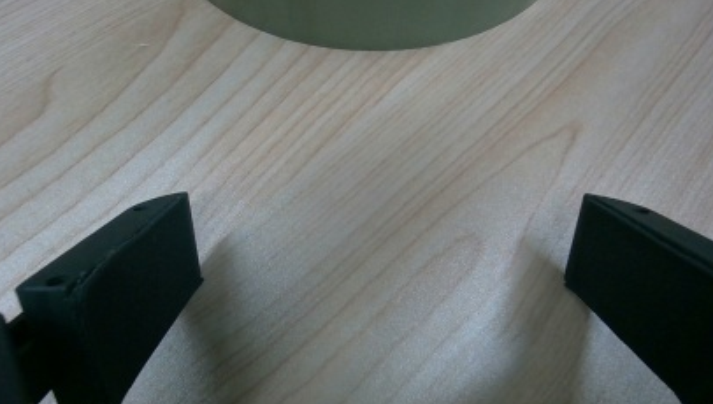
what depth is the surface at column 222, row 257 at
[inches] Answer in JSON.

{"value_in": 3.9}

what is distance of the surface at column 652, row 290 to the camera
[inches] Answer in JSON.

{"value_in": 2.6}

For this image, determine the depth of the surface at column 431, row 285. [inches] Answer in JSON.

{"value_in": 3.8}

How far away from the viewer does the surface at column 520, row 164 sit? [inches] Answer in JSON.

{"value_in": 4.4}

I'd like the distance from the camera to the surface at column 311, row 230. [inches] Answer in JSON.

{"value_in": 4.0}

